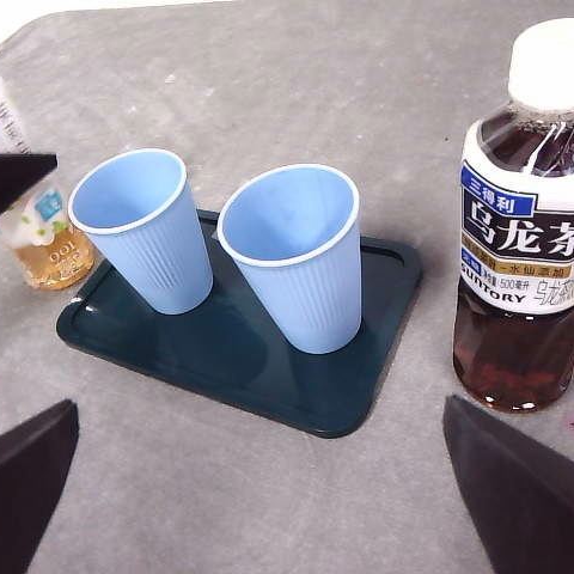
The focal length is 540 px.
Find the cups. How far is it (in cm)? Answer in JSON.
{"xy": [138, 229], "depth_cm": 33.9}
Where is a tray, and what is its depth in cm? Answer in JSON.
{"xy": [263, 383], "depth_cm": 35.8}
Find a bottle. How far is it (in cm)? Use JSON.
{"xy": [49, 251], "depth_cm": 44.4}
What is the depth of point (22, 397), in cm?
41.0
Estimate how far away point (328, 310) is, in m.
0.318
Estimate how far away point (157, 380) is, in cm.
38.7
